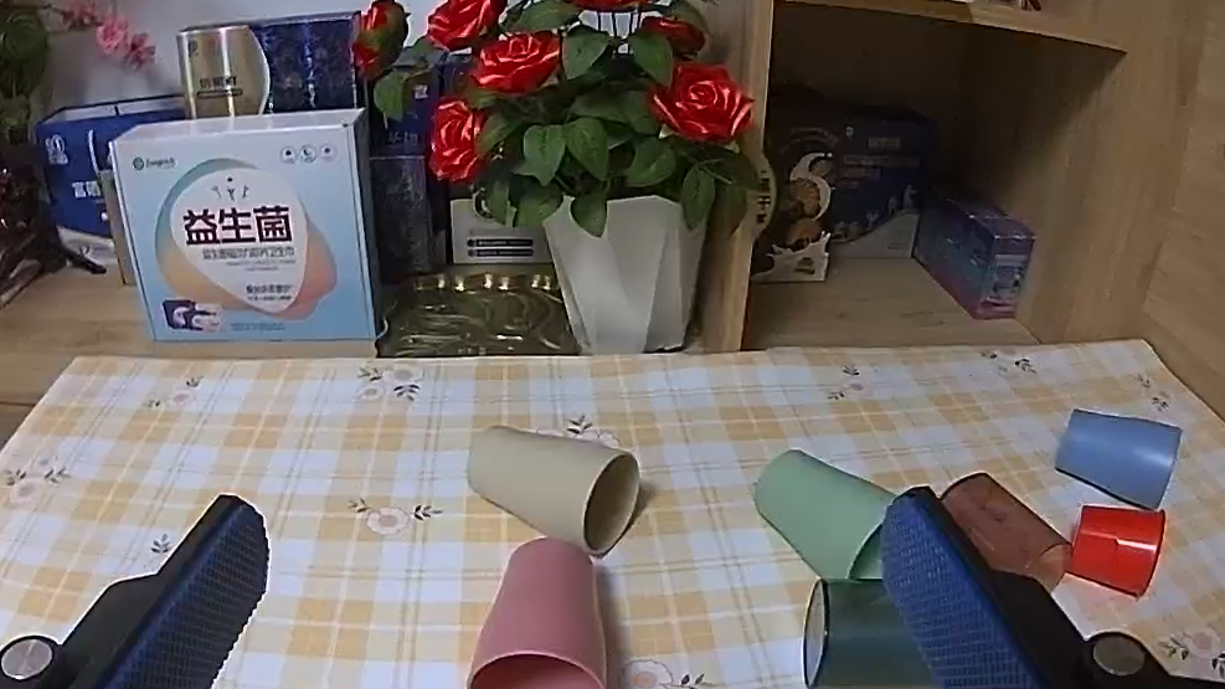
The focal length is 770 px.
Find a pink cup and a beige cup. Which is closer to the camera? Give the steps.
Pink cup: pixel (544, 626), depth ~ 35.5 cm
Beige cup: pixel (564, 486), depth ~ 46.8 cm
Comparison: 35.5 < 46.8
Closer: pink cup
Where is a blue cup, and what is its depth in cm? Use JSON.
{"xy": [1122, 458], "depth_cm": 48.6}
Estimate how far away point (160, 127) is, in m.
0.71
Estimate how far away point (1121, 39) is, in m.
0.61
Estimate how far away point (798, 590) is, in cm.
45.5
